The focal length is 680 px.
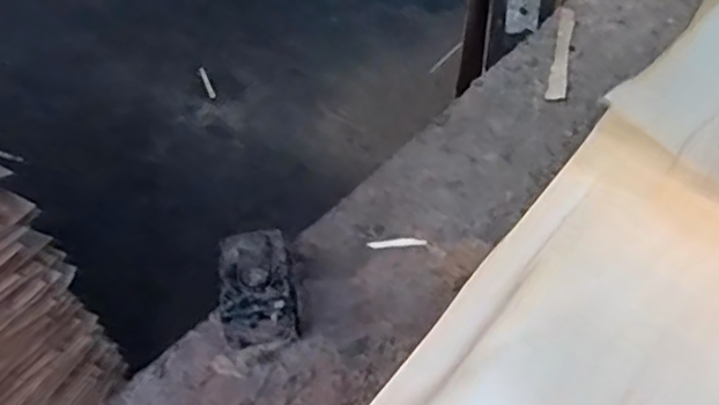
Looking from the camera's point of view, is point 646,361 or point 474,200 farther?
point 474,200

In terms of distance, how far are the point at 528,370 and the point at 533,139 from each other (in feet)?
1.266

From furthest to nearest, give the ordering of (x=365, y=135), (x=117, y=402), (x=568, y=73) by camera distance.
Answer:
(x=365, y=135) → (x=568, y=73) → (x=117, y=402)

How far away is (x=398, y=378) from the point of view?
603 millimetres

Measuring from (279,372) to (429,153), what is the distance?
33.6 centimetres

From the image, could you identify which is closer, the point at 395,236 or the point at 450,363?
the point at 450,363

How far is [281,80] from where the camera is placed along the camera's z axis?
2.285 metres

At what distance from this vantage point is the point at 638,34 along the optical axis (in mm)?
1003

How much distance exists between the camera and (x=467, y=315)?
63.3cm

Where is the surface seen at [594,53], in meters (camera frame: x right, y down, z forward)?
(0.357, -0.224, 0.990)

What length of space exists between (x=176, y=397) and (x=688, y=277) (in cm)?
50.8

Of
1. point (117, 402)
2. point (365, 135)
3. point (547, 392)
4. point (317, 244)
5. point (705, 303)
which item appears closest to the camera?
point (547, 392)

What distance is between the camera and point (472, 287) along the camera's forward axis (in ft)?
2.166

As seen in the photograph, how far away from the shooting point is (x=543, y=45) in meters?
1.012

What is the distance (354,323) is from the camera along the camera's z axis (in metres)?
0.725

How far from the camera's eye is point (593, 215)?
696 mm

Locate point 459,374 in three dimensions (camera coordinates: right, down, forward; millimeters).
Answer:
(86, 144, 582)

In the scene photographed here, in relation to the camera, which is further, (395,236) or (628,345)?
(395,236)

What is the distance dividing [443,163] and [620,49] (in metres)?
0.364

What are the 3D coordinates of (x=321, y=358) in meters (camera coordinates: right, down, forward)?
(-0.036, 0.155, 0.701)

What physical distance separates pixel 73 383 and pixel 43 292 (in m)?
0.214

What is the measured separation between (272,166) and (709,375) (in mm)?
1647

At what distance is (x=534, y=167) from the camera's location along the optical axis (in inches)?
33.14
